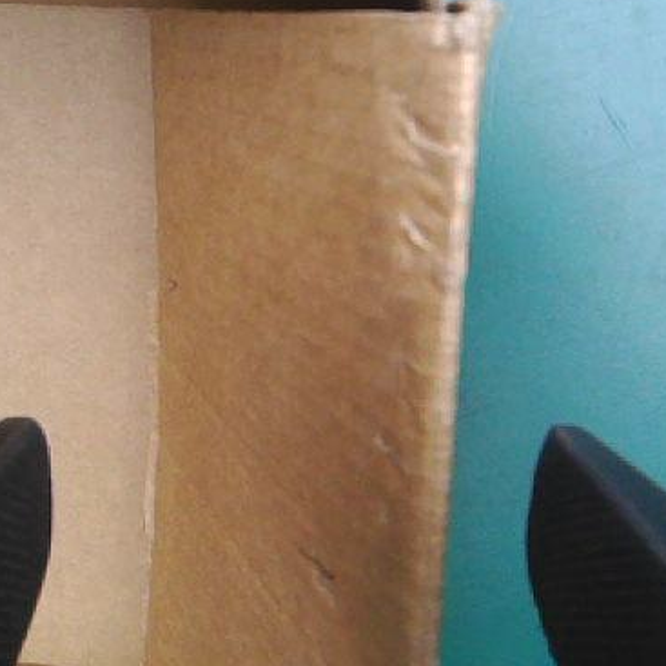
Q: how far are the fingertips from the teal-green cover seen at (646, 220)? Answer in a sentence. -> The teal-green cover seen at (646, 220) is located 4 in from the end effector's fingertips.
